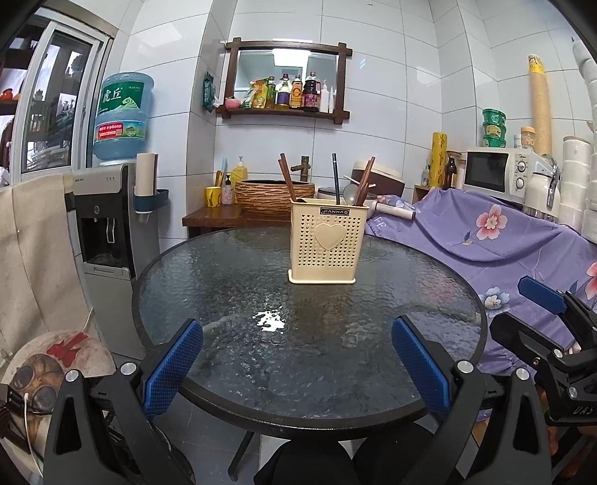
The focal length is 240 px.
Prompt: depth of the woven basket seen at (275, 194)
A. 968mm B. 677mm C. 331mm D. 473mm
Response: A. 968mm

Prompt: Report the depth value at the spot at pixel (269, 399).
A. 359mm B. 198mm
Response: B. 198mm

Prompt: For the spot at pixel (130, 161) and the wooden shelf seen at (283, 110), whose distance to the camera is larger?
A. the wooden shelf seen at (283, 110) B. the spot at pixel (130, 161)
Response: A. the wooden shelf seen at (283, 110)

Prompt: What distance separates the purple flowered cloth seen at (491, 238) from the camera?
A. 350mm B. 694mm C. 249mm D. 493mm
Response: B. 694mm

Prompt: Distance of the cream holder seen at (324, 246) from the lens?
A. 431mm B. 686mm
Response: A. 431mm

Prompt: Give the depth of the spot at pixel (482, 286) relative to the camera.
A. 636mm B. 3076mm C. 1399mm D. 6765mm
Response: A. 636mm

Prompt: the camera and the spot at pixel (268, 375) more than 300mm apart?
A. No B. Yes
Response: A. No

Prompt: Which lies at the greater depth: the spot at pixel (245, 195) or the spot at pixel (411, 273)?
A. the spot at pixel (245, 195) B. the spot at pixel (411, 273)
Response: A. the spot at pixel (245, 195)

